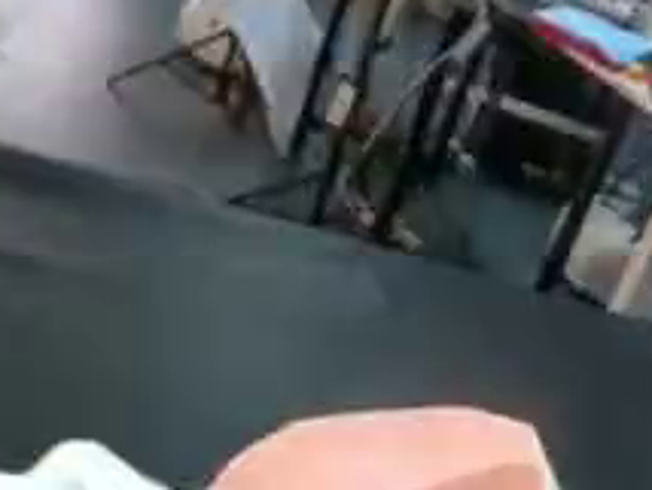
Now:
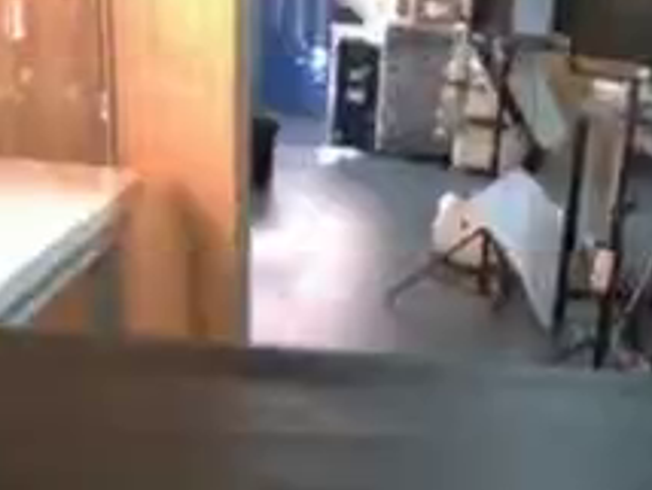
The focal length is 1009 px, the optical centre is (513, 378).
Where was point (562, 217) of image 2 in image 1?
[320, 38]
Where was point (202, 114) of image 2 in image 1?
out of view
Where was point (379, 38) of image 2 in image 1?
out of view
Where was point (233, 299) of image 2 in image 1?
out of view
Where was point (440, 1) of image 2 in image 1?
out of view
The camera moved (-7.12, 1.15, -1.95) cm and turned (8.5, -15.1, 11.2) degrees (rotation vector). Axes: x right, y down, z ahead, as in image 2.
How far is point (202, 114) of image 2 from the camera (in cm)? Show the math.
In image 1: out of view, so can't triangulate
Depth ~ 104.8 cm
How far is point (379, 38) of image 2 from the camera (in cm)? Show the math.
In image 1: out of view, so can't triangulate
Depth ~ 644.8 cm
